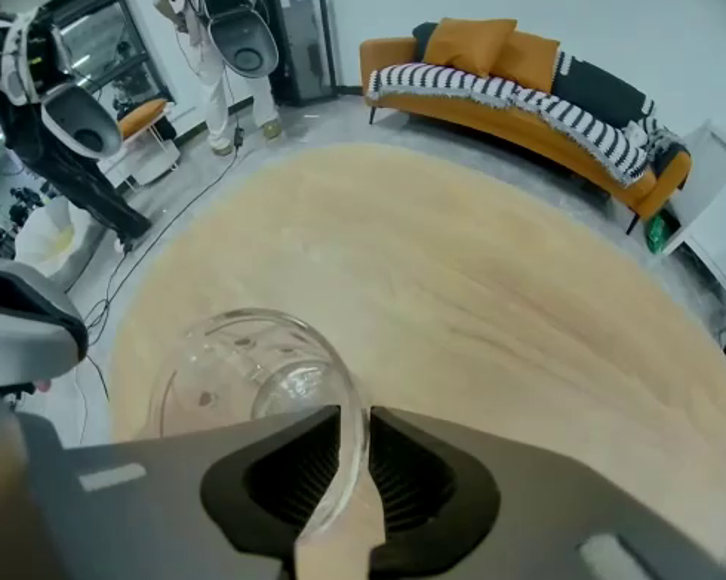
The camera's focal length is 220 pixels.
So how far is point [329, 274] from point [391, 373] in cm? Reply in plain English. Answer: Looks like 9.6cm.
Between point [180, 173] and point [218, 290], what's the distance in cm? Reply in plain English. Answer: Straight line: 186.2cm.
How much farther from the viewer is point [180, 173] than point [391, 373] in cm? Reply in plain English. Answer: Roughly 113.8cm.
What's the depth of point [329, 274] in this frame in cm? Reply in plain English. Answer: That's 18.9cm.
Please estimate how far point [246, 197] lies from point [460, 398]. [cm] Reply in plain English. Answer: Looks like 31.7cm.
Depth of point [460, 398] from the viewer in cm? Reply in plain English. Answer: 13.4cm or so.
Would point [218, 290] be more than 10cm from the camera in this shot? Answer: Yes
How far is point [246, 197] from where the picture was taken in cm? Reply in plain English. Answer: Approximately 26.1cm.
